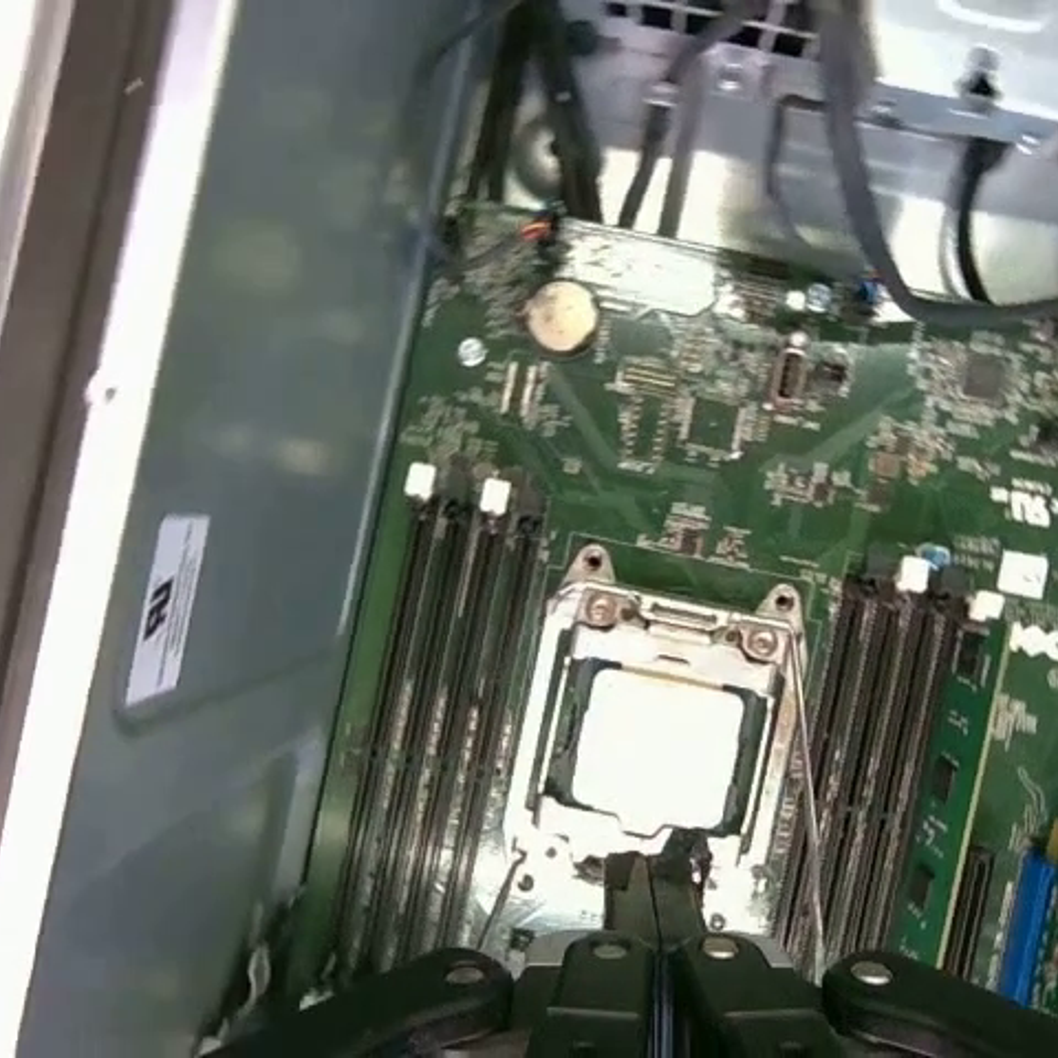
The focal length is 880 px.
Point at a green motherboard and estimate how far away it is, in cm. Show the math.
Pixel: (724, 419)
Opposite edges: (798, 956), (803, 273)
Apparent size = √((803 − 798)² + (956 − 273)²) = 683 px
Actual size ≈ 19.7 cm
Depth = focal length × actual size ÷ apparent size = 880 × 19.7 ÷ 683 = 25.4 cm
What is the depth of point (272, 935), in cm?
24.4
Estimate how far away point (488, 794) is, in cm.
25.0
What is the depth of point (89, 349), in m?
0.10
